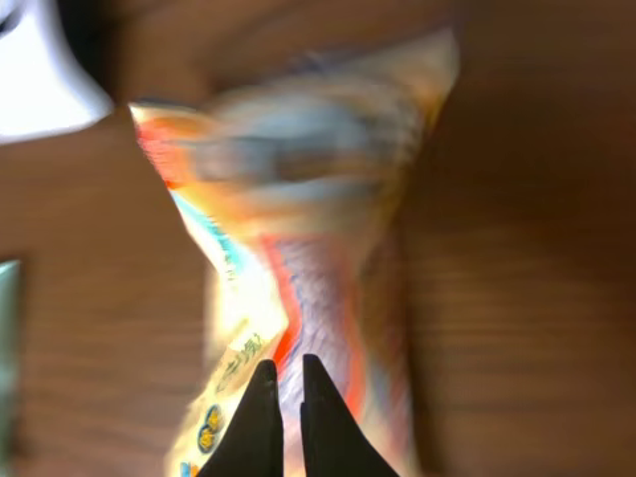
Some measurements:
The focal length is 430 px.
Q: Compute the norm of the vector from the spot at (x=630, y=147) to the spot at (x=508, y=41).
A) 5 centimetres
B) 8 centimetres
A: B
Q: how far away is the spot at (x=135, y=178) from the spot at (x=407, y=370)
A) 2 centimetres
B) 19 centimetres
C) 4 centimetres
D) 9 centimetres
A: B
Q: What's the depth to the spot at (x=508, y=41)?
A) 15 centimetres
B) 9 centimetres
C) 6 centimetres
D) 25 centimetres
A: D
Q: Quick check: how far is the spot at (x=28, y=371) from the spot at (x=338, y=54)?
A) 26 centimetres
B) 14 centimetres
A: A
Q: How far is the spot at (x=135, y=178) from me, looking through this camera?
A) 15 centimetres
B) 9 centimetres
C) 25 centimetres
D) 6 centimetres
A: C
